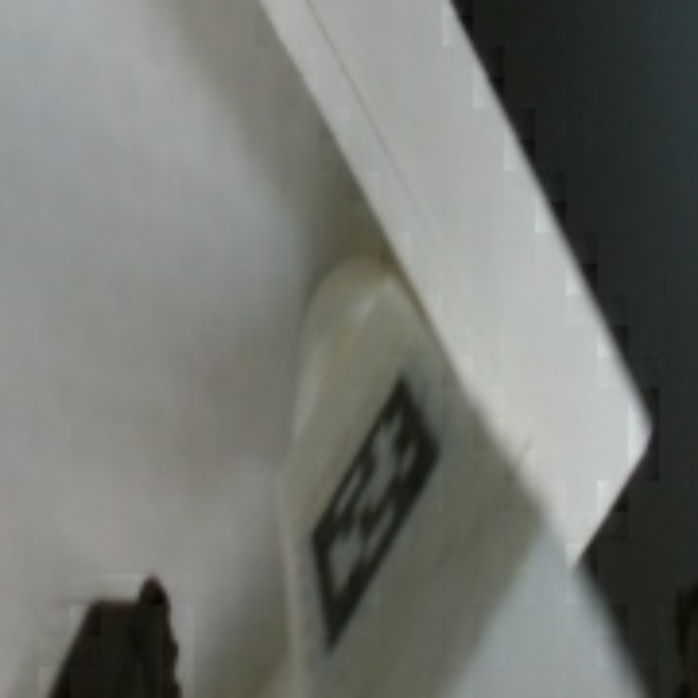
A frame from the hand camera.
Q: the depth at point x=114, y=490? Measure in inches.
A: Around 6.2 in
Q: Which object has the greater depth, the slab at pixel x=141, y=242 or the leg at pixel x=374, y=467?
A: The slab
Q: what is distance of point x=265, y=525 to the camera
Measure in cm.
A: Around 16.1 cm
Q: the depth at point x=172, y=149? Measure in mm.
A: Around 146 mm
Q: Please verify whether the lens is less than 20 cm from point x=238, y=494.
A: Yes
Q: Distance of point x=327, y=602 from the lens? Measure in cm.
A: Around 9.2 cm
